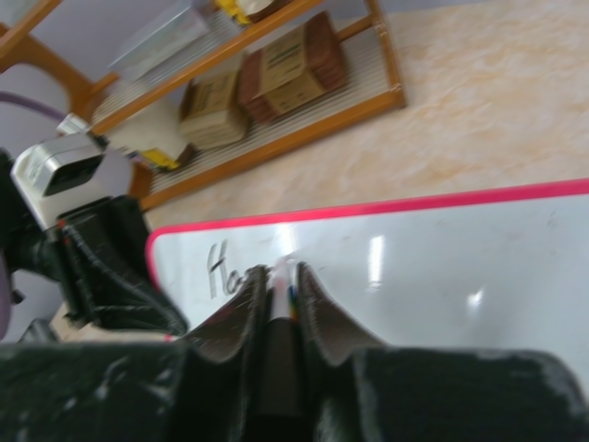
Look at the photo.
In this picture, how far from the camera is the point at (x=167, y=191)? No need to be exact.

Its depth is about 24 inches.

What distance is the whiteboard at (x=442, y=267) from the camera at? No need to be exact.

7 inches from the camera.

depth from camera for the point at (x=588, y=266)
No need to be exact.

6 inches or so.

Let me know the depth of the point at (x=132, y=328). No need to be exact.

The camera is 12 inches from the point at (x=132, y=328).

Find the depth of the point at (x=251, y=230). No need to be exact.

The point at (x=251, y=230) sits about 9 inches away.

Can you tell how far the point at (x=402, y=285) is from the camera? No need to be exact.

I'd say 7 inches.

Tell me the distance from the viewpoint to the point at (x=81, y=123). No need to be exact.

Somewhere near 11 inches.

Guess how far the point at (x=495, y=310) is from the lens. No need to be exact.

Somewhere near 6 inches.

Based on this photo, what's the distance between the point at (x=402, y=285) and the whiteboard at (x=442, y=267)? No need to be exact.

It's about 1 inch.

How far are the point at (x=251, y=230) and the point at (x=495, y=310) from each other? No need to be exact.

That's roughly 6 inches.

